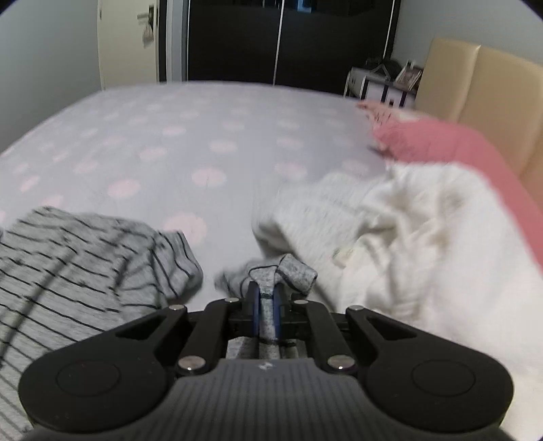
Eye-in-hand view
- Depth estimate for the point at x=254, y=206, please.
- 417 mm.
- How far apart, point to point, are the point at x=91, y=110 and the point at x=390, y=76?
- 1657 mm.
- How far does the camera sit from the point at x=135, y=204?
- 392 mm.
